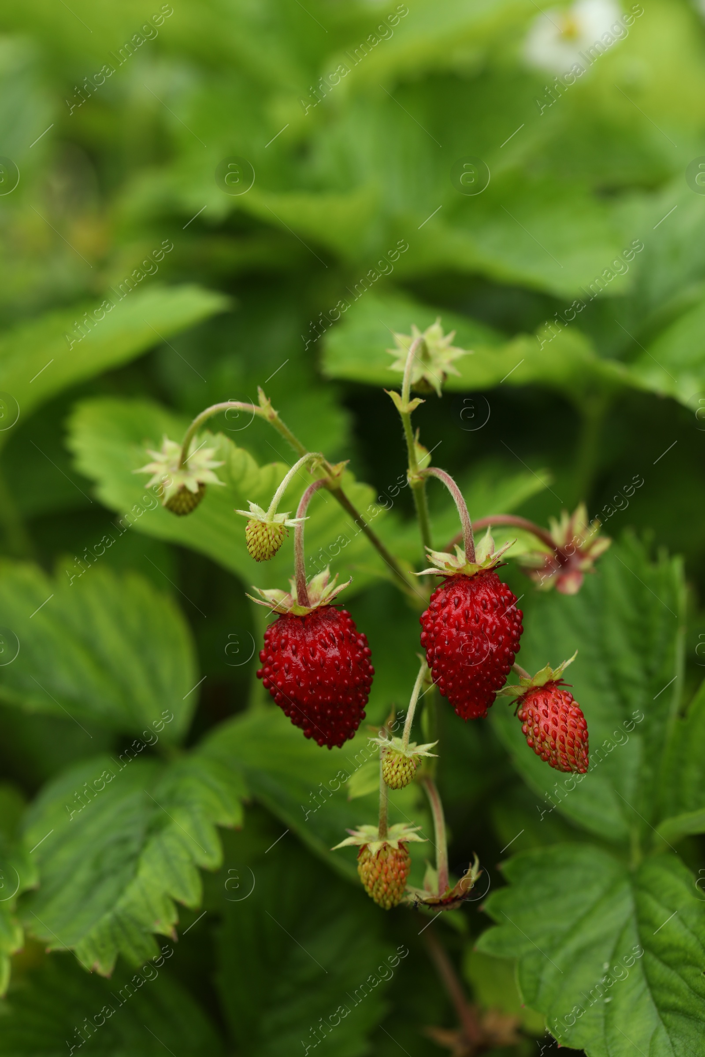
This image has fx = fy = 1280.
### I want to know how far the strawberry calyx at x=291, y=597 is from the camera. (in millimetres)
About 135 mm from the camera.

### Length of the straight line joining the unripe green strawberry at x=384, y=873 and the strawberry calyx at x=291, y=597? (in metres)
It's about 0.030 m.

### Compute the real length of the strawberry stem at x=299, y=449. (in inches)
Roughly 1.2 in at its longest.

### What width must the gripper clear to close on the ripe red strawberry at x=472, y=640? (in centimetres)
Looks like 1.0 cm.

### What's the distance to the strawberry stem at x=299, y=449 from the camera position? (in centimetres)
13.8 cm, roughly.

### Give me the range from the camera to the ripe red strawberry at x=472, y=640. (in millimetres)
The ripe red strawberry at x=472, y=640 sits about 128 mm away.

